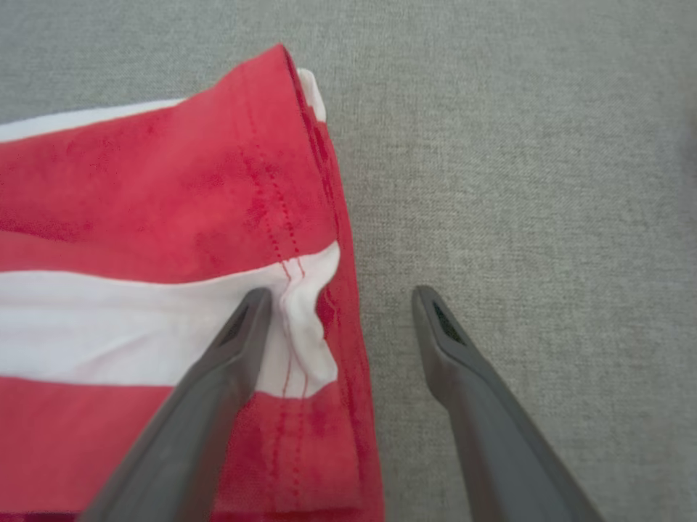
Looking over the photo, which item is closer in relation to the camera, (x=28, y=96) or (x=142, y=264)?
(x=142, y=264)

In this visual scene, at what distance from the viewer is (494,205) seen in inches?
4.71

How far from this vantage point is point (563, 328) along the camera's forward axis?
0.340ft

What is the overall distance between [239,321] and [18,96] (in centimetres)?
14.6

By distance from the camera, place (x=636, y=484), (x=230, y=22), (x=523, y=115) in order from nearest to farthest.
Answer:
(x=636, y=484) < (x=523, y=115) < (x=230, y=22)

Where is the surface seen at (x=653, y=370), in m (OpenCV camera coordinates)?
(0.090, 0.032, 0.099)

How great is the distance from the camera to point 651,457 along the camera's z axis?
91 millimetres

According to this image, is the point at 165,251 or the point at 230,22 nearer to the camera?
the point at 165,251

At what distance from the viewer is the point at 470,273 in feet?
0.362

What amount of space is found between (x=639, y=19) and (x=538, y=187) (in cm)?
11.3

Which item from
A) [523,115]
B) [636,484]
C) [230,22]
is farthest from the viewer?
[230,22]

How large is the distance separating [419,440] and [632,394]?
0.064m

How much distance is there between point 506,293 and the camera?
108 millimetres

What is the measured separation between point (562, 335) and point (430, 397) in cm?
4.5

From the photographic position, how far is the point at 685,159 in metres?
0.127

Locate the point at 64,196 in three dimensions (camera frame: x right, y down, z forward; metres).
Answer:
(-0.091, -0.021, 0.114)

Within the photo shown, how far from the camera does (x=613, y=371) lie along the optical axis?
0.099m

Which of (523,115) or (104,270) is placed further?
(523,115)

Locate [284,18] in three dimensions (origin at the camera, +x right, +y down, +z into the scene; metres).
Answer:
(-0.028, -0.105, 0.159)

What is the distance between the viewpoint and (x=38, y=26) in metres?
0.165

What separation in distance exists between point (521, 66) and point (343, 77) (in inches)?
2.82

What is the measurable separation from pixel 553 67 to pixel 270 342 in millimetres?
153

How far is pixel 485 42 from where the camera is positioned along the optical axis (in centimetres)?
15.1
